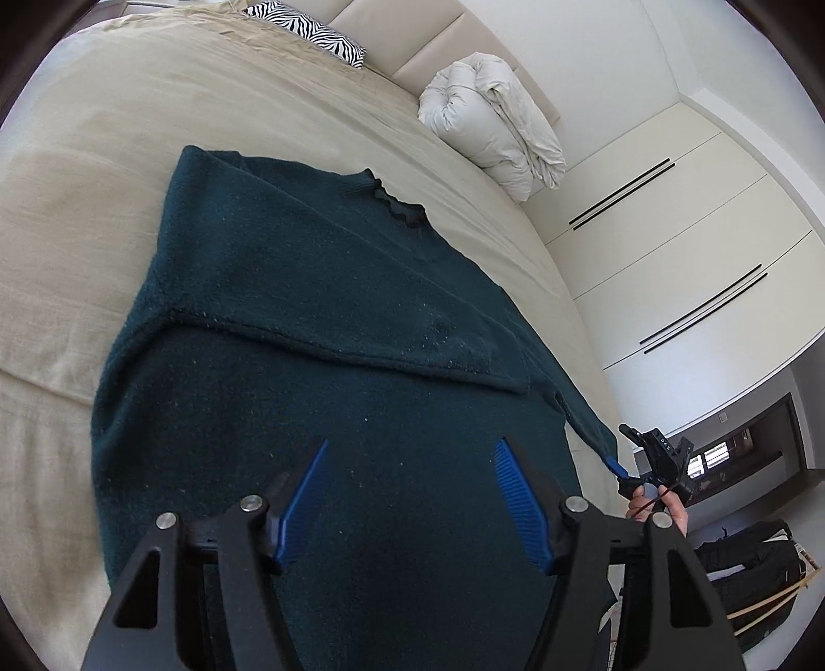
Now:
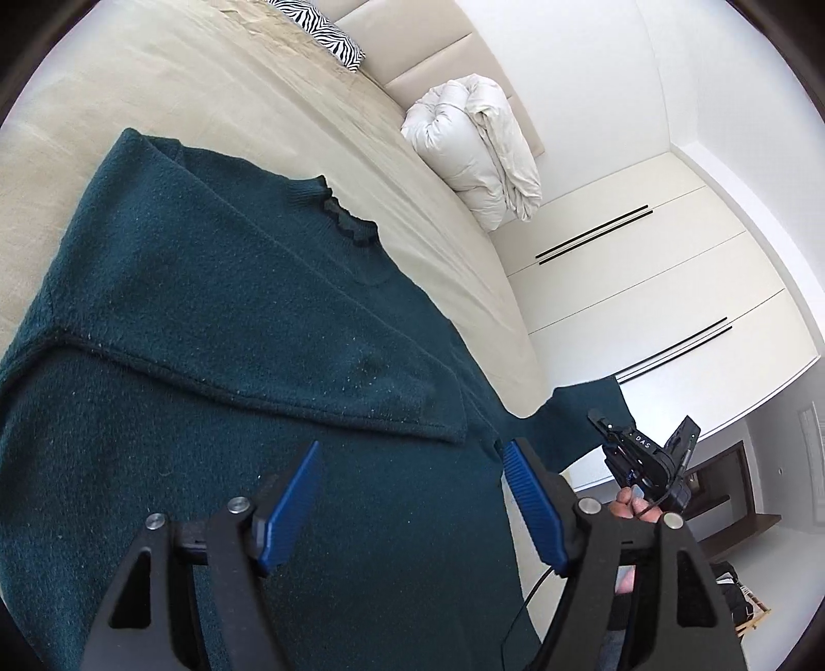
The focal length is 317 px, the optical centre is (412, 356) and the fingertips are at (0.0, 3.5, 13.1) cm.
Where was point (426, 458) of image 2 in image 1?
[497, 405]
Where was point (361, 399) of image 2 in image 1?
[440, 353]
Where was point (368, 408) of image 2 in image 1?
[447, 360]
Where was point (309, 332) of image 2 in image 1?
[388, 301]
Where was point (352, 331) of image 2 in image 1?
[421, 299]
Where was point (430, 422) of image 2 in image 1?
[498, 374]
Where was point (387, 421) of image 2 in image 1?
[463, 371]
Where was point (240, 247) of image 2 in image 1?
[317, 235]
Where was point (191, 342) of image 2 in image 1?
[294, 313]
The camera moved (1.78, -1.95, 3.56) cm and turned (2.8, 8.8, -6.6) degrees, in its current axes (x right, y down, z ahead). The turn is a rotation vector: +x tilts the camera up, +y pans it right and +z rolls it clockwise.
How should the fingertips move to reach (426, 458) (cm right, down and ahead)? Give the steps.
In image 1: (497, 405)
Lens distortion: small
With the camera's turn undone = (497, 405) rotated by (-2.8, -8.8, 6.6) degrees = (440, 426)
Parallax in y = 426 - 458 = -32 px
Pixels from centre = 426 - 356 = 70 px
Depth = (focal length · move down - pixels from centre · move ahead) / parallax = (317 · (-1.95) - 70 · 3.56) / (-32) = (-618.15 - 249.2) / (-32) = -867.35 / (-32) = 27.1 cm
Right of the camera ≈ 1.2 cm
Down from the camera ≈ 8.9 cm
From the fingertips = (right, down, depth) - fingertips = (1.2, 8.9, 27.1) - (0.0, 3.5, 13.1) = (1.2, 5.4, 14.0) cm
Between the fingers? no
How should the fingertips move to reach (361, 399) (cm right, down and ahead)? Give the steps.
In image 1: (440, 353)
Lens distortion: small
With the camera's turn undone = (440, 353) rotated by (-2.8, -8.8, 6.6) degrees = (391, 369)
Parallax in x = 391 - 361 = 30 px
Pixels from centre = 391 - 412 = -21 px
Depth = (focal length · move right - pixels from centre · move ahead) / parallax = (317 · 1.78 - (-21) · 3.56) / 30 = (564.26 - (-74.76)) / 30 = 639.02 / 30 = 21.3 cm
Right of the camera = (x - centre x) · depth / focal length = (361 - 412) · 21.3 / 317 = -3.4 cm
Down from the camera = (y - centre y) · depth / focal length = (399 - 356) · 21.3 / 317 = 2.9 cm
From the fingertips = (right, down, depth) - fingertips = (-3.4, 2.9, 21.3) - (0.0, 3.5, 13.1) = (-3.4, -0.6, 8.2) cm
Between the fingers? no
